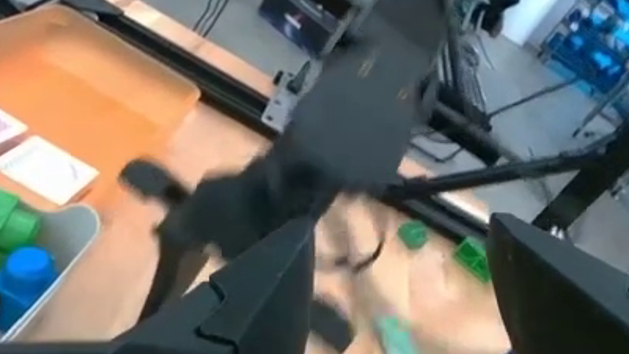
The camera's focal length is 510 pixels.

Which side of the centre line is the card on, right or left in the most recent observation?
left
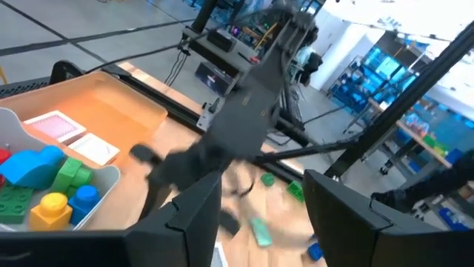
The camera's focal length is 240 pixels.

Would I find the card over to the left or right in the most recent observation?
left
